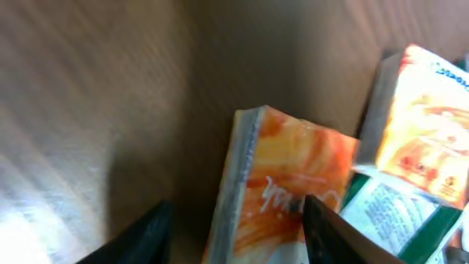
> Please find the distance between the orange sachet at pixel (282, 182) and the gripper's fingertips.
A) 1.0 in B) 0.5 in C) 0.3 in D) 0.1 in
A
